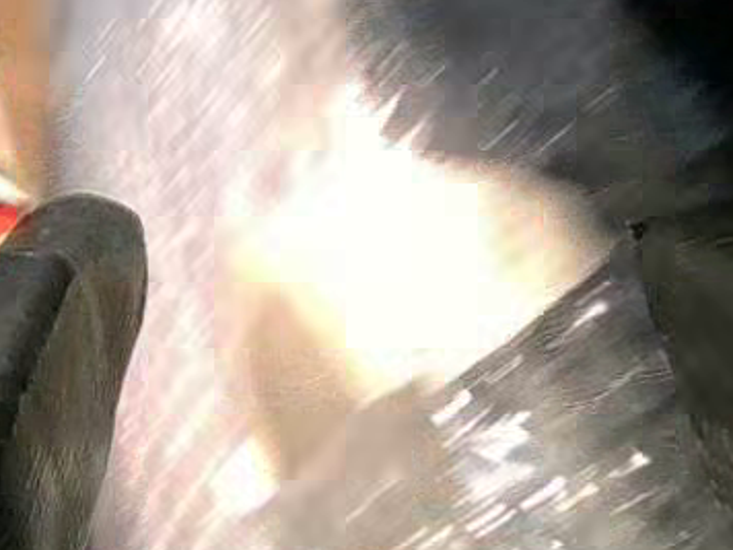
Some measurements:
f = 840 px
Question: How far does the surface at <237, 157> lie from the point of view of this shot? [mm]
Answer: I'd say 156 millimeters.

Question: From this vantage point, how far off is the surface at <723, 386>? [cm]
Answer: Maybe 8.6 centimeters.

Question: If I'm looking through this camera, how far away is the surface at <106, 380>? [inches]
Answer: Maybe 3.1 inches.

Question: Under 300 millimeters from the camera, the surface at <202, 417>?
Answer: yes

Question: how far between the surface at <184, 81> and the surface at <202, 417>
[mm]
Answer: Close to 69 millimeters.

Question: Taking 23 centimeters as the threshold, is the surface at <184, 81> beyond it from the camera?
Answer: no

